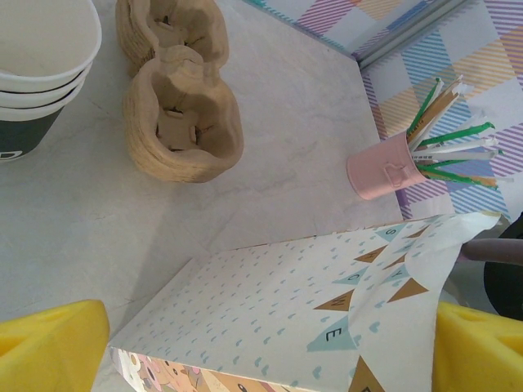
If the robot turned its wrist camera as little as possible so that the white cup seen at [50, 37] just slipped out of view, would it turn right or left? right
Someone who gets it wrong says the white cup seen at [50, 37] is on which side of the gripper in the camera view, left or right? right
